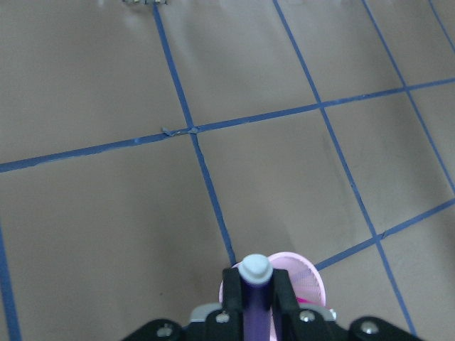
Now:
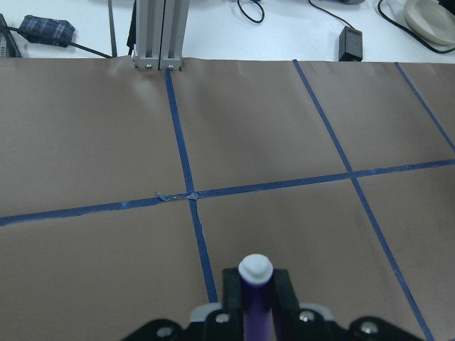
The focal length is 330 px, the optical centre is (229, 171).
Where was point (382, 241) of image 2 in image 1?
[343, 160]
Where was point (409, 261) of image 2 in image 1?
[361, 175]
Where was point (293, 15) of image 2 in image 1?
out of view
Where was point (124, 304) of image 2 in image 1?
[151, 222]
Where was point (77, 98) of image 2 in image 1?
[71, 36]
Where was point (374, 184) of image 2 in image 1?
[338, 113]
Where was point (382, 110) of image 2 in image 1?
[346, 43]
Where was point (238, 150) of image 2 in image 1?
[227, 86]
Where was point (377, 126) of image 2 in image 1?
[341, 59]
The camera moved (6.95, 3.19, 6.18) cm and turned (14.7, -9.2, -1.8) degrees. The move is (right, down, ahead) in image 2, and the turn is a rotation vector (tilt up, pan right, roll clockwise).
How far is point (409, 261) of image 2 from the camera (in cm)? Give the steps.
In image 1: (361, 175)
Lens distortion: small
With the camera's turn undone = (361, 175) rotated by (-14.7, 9.2, 1.8) degrees = (433, 272)
Shift in x = 433 − 409 = 24 px
Pixels from centre = 433 − 229 = 204 px
Depth = (focal length × move right − pixels from centre × move ahead) ÷ shift = (330 × 6.95 − 204 × 6.18) ÷ 24 = (2293.5 − 1260.72) ÷ 24 = 1032.78 ÷ 24 = 43.0 cm
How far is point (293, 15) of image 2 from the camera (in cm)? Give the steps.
In image 1: out of view, so can't triangulate
Estimated depth ≈ 75.9 cm
